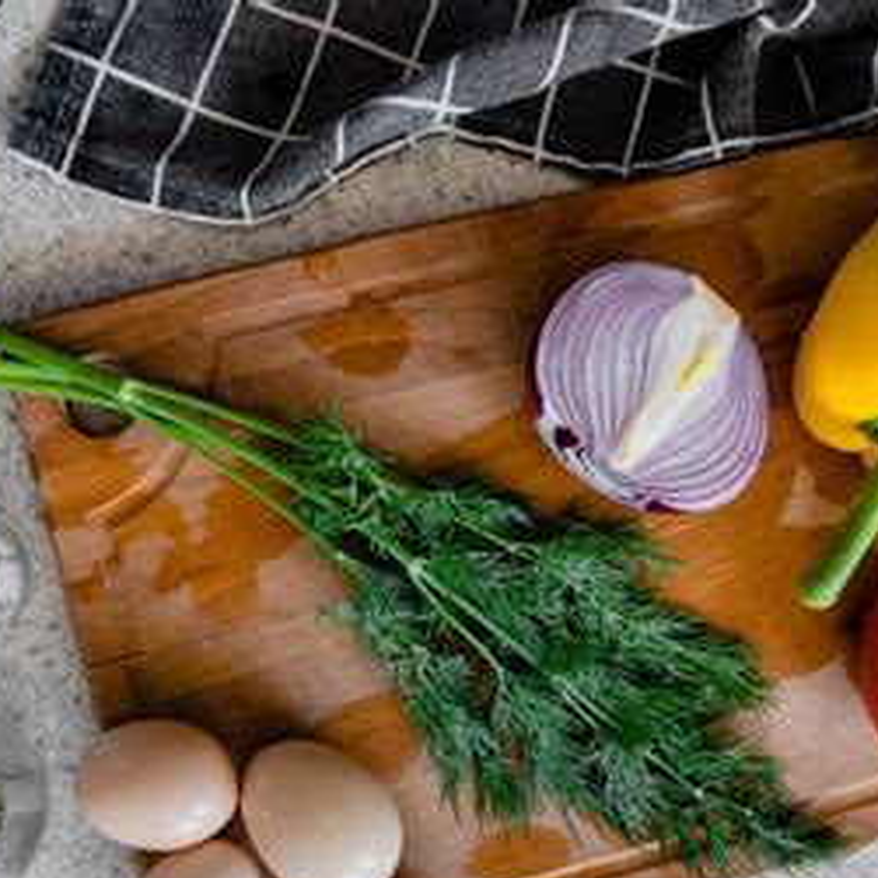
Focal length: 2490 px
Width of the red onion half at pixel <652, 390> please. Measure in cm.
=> 7.8 cm
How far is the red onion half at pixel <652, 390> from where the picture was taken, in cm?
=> 72.7 cm
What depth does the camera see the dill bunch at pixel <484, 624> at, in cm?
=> 74.1 cm
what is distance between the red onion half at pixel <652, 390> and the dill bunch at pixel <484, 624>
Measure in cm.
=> 8.6 cm
